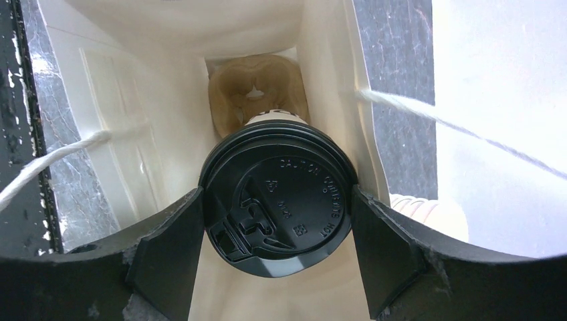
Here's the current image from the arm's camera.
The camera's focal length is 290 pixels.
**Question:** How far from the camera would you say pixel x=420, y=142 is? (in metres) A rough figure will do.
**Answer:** 0.63 m.

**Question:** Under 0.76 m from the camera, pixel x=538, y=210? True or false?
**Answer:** True.

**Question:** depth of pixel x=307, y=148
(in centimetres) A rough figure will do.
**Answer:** 14 cm.

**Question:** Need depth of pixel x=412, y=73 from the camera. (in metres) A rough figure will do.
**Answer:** 0.60 m.

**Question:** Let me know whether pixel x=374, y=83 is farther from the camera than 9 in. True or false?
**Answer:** True.

